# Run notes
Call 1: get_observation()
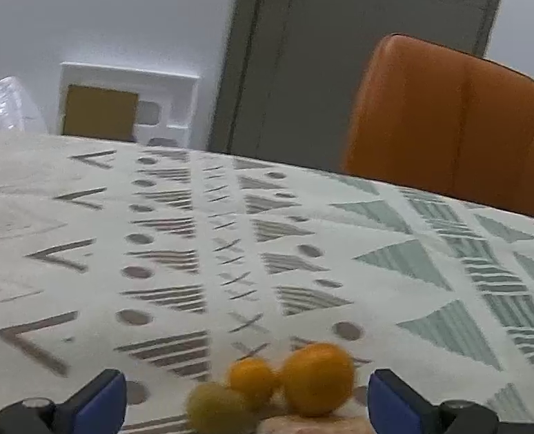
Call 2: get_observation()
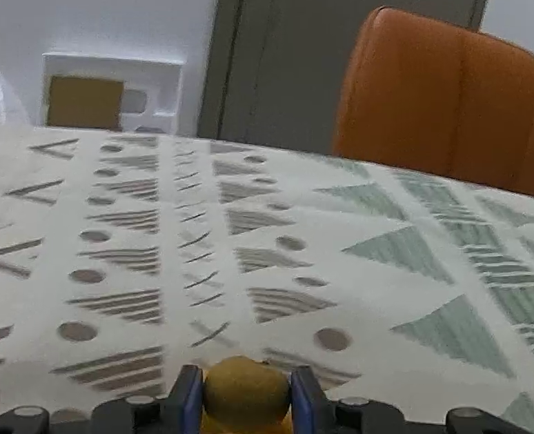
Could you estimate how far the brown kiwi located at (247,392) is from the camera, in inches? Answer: About 5.1 in.
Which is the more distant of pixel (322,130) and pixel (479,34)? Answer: The more distant is pixel (322,130).
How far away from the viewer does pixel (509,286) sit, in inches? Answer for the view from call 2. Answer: Somewhere near 13.3 in.
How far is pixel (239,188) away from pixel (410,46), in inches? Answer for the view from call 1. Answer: Straight line: 18.1 in.
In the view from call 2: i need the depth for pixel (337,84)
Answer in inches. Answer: Roughly 65.1 in.
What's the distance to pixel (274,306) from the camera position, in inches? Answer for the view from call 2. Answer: Its depth is about 10.3 in.
